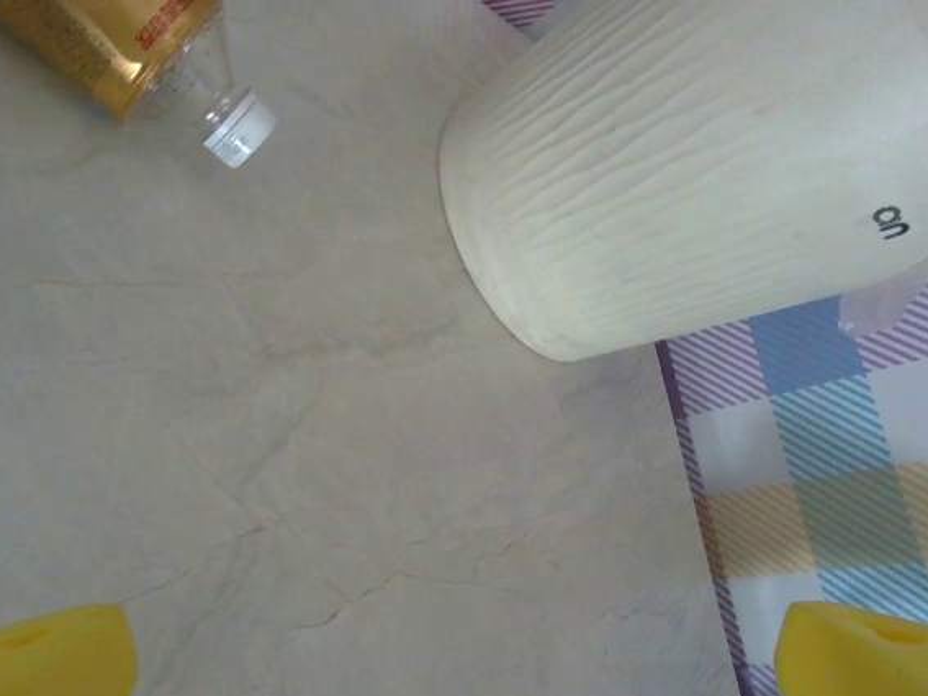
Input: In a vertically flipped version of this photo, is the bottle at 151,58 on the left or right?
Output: left
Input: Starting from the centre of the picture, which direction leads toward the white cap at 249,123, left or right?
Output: left
